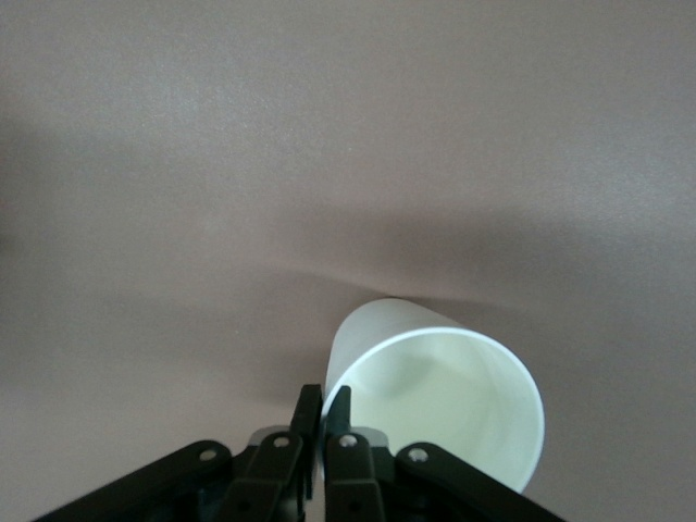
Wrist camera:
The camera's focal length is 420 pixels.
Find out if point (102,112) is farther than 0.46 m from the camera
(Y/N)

N.

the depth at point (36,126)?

Approx. 0.207 m.

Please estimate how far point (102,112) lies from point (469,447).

Approx. 0.235 m.

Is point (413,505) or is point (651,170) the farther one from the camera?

Point (651,170).

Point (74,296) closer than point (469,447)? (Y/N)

N.

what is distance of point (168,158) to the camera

Approx. 0.208 m.

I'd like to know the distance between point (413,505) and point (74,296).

Approx. 0.206 m.

